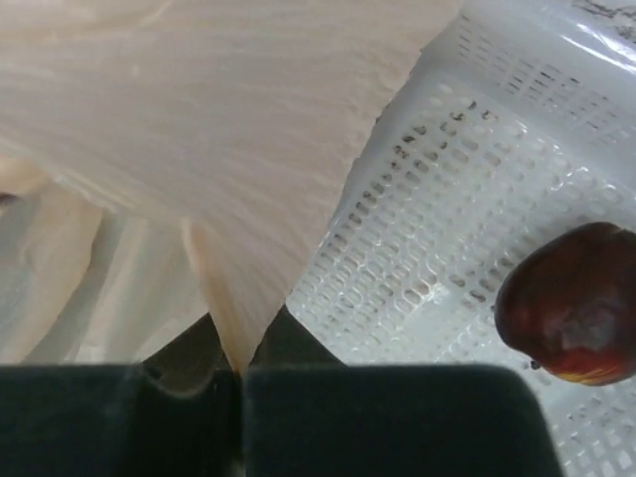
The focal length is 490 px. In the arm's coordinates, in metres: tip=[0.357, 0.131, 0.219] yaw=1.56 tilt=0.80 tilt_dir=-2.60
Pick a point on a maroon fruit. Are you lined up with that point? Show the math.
Maroon fruit: pixel (579, 303)
Where the gripper would land if lowered straight down: (410, 190)
Gap right in the picture: about 0.098 m
Gap up in the picture: about -0.041 m
Picture right, in the arm's axes = (cos(yaw), sin(yaw)) = (cos(1.56), sin(1.56)) = (0.011, 1.000)
Picture up, in the arm's axes = (-sin(yaw), cos(yaw)) = (-1.000, 0.011)
Move = gap right * picture right + gap up * picture up = 0.098 * (0.011, 1.000) + (-0.041) * (-1.000, 0.011) = (0.042, 0.098) m
New position = tip + move = (0.357, 0.131) + (0.042, 0.098) = (0.399, 0.229) m
Length of the move = sqrt(0.042^2 + 0.098^2) = 0.107 m
Lined up (within 0.02 m)? 0.107 >= 0.02, so no
